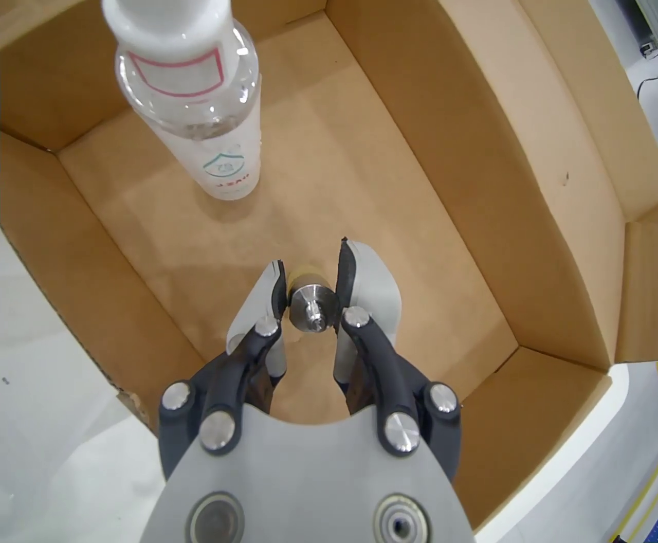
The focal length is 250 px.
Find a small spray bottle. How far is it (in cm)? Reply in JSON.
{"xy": [186, 67], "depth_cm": 5.5}
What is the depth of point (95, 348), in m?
0.09
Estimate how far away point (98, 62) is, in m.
0.11
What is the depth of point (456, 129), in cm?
14.6
